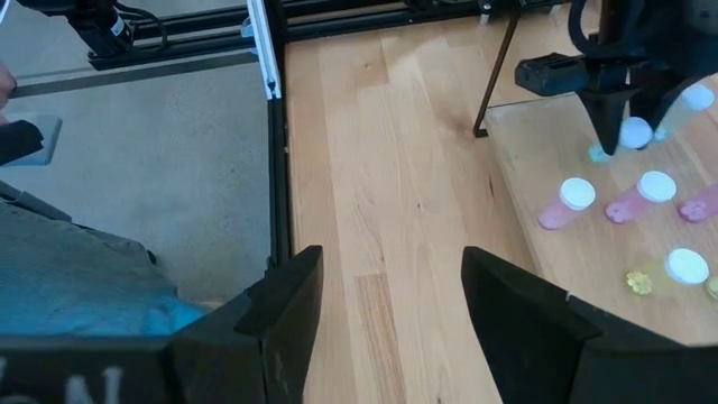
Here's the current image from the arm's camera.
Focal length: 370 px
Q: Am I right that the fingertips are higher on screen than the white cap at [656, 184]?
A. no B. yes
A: A
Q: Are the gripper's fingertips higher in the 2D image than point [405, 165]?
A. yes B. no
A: B
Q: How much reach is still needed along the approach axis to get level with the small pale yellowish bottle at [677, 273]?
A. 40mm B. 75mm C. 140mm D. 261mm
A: C
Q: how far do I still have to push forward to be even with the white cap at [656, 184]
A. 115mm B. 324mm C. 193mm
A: C
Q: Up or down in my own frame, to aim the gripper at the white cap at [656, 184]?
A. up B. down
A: B
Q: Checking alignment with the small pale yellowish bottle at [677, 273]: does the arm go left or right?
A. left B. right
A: B
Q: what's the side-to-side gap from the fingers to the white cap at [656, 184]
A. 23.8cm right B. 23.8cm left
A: A
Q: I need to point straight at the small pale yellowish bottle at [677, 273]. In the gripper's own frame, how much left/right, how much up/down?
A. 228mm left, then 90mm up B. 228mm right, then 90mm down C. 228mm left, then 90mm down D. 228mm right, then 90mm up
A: B
